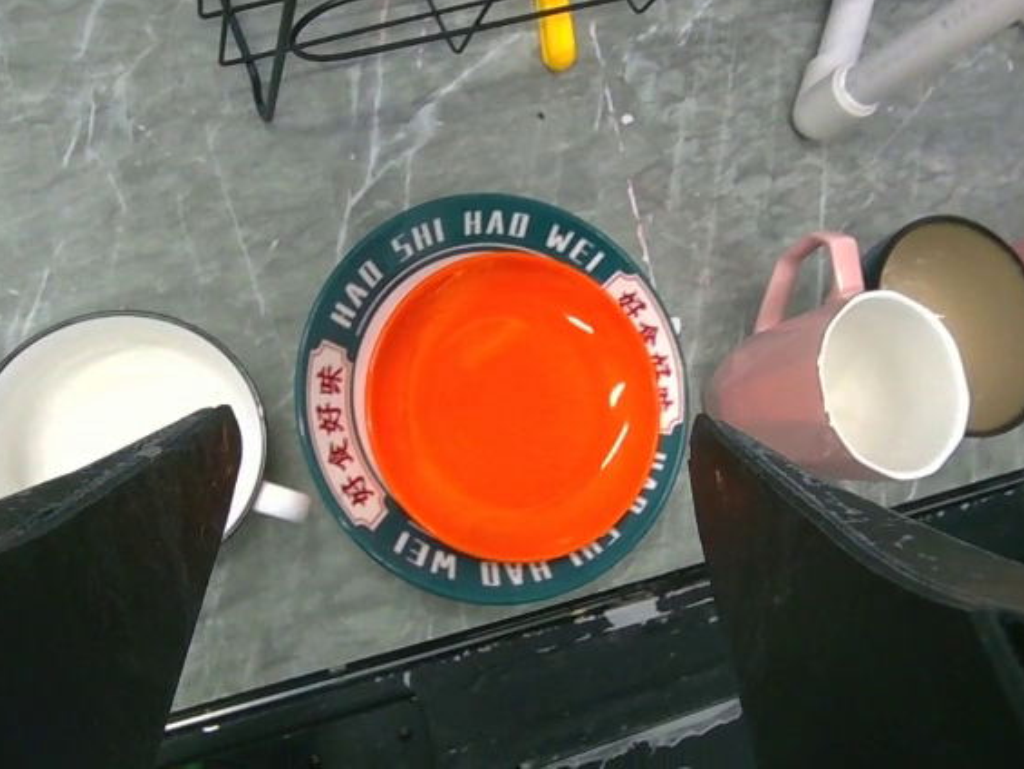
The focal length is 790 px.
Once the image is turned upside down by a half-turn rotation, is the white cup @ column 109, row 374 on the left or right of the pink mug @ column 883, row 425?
right
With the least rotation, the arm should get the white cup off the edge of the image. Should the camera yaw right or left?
right
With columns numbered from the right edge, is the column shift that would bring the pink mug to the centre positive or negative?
positive
